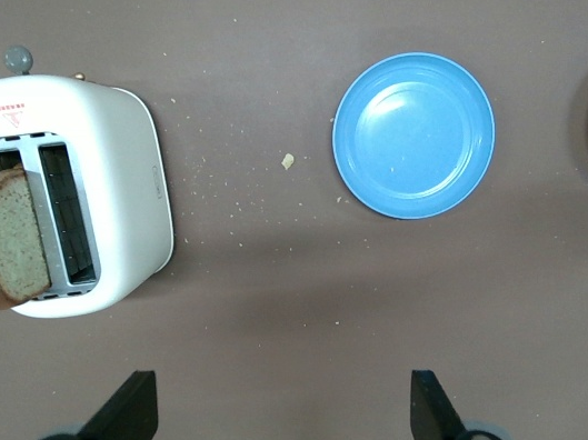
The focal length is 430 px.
Input: To get to the toaster, must the blue plate at column 414, row 122 move right or left in the picture?
Output: left
Input: With this view, which vertical direction should the gripper go to line up with the toaster?
Output: up
Input: Would the gripper fingertips undershoot the blue plate at column 414, row 122 given a forward move of 600 millimeters?
Output: Nope
